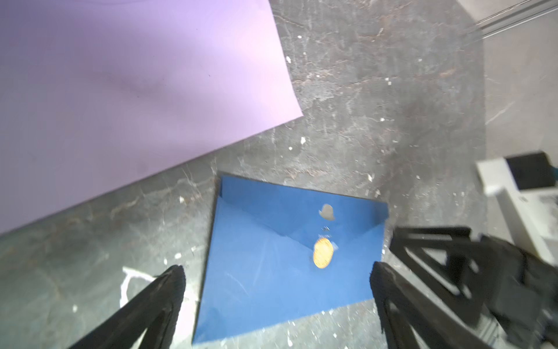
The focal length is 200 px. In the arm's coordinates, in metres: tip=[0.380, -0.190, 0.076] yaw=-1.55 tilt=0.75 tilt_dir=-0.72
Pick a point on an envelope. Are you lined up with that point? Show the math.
Envelope: at (266, 286)
Spot straight below the gripper: (235, 243)
Gap right in the image ~ 0.027 m
Gap up in the image ~ -0.038 m
Image right, in the arm's axes = (cos(yaw), sin(yaw)) = (cos(-1.55), sin(-1.55)) = (0.021, -1.000)
Image up, in the arm's axes = (-sin(yaw), cos(yaw)) = (1.000, 0.021)
Move = gap right * image right + gap up * image up = 0.027 * (0.021, -1.000) + (-0.038) * (1.000, 0.021) = (-0.037, -0.028) m
Goal = tip + move = (0.380, -0.190) + (-0.037, -0.028) = (0.343, -0.218) m
Length of the move = sqrt((-0.037)**2 + (-0.028)**2) = 0.046 m
Lined up (within 0.02 m)? 0.046 >= 0.02, so no
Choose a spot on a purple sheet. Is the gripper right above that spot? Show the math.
Purple sheet: at (134, 85)
Spot straight below the gripper: (235, 243)
Gap right in the image ~ -0.064 m
Gap up in the image ~ 0.097 m
Image right, in the arm's axes = (cos(yaw), sin(yaw)) = (cos(-1.55), sin(-1.55)) = (0.021, -1.000)
Image up, in the arm's axes = (-sin(yaw), cos(yaw)) = (1.000, 0.021)
Move = gap right * image right + gap up * image up = -0.064 * (0.021, -1.000) + 0.097 * (1.000, 0.021) = (0.096, 0.066) m
Goal = tip + move = (0.380, -0.190) + (0.096, 0.066) = (0.476, -0.124) m
Length of the move = sqrt(0.096**2 + 0.066**2) = 0.116 m
Lined up (within 0.02 m)? 0.116 >= 0.02, so no
